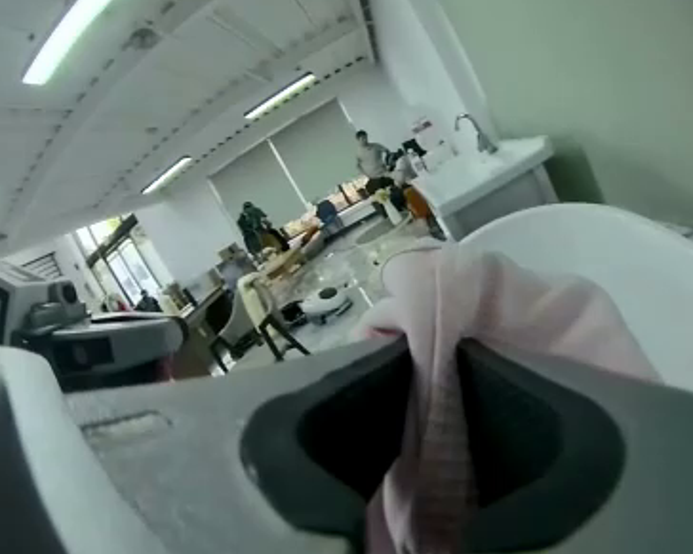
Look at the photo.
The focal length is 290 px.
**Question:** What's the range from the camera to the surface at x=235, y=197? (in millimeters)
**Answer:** 6071 mm

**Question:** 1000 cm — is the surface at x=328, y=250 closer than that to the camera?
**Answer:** Yes

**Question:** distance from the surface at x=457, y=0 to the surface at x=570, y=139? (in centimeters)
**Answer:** 98.8 cm

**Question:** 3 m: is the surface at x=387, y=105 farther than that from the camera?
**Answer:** Yes

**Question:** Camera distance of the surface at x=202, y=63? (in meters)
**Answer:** 2.696 m

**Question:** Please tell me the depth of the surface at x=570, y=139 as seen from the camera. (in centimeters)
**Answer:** 83.9 cm

